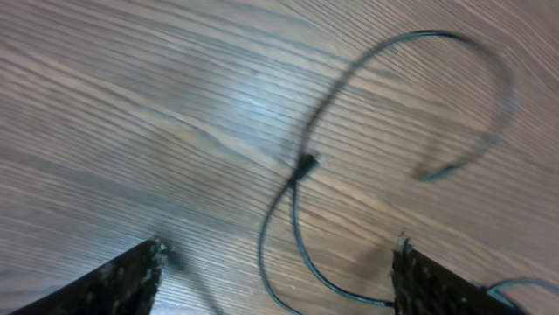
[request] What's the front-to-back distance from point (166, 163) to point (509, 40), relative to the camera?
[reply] 7.4 centimeters.
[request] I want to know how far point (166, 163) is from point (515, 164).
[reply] 39.6 centimeters.
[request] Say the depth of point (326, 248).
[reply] 29.0 centimeters.
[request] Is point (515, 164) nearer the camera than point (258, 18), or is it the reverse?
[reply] Point (258, 18).
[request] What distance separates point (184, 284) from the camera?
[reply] 25.8 centimeters.
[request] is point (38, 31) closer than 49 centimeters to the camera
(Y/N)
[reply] Y.
